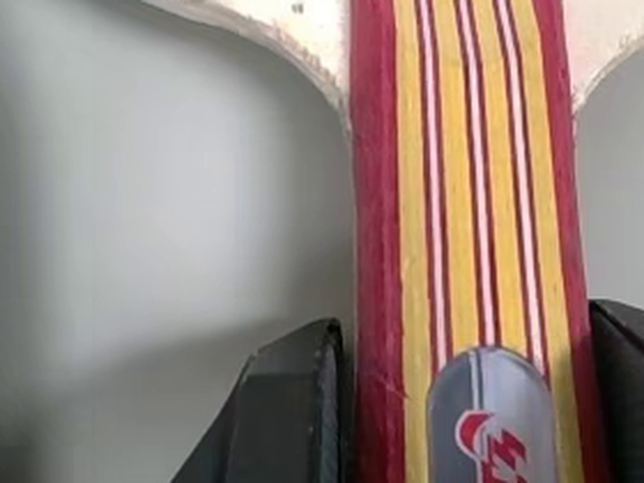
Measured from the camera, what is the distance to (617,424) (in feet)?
0.262

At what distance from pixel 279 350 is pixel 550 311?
0.026m

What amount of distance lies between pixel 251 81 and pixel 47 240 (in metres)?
0.035

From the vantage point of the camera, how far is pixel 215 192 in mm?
117

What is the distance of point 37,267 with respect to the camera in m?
0.109

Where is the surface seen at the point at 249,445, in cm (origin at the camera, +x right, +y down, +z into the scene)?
(-0.5, 1.5, 6.9)

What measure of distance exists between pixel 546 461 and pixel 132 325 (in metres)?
0.051

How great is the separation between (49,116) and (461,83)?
0.055 meters

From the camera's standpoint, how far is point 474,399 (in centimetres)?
8.2

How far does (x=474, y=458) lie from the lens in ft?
0.262

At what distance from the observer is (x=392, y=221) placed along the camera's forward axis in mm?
89

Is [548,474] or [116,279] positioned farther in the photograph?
[116,279]

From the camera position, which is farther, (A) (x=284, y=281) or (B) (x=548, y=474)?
(A) (x=284, y=281)

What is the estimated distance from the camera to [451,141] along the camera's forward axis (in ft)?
0.308

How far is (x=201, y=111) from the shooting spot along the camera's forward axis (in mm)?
123

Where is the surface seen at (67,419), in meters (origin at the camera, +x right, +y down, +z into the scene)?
(-0.028, 0.020, 0.103)

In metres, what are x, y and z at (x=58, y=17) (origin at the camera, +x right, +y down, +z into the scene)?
(-0.036, -0.031, 0.126)

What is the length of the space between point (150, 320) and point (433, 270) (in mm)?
38

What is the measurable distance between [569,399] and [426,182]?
26 mm

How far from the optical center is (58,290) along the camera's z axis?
4.27 inches
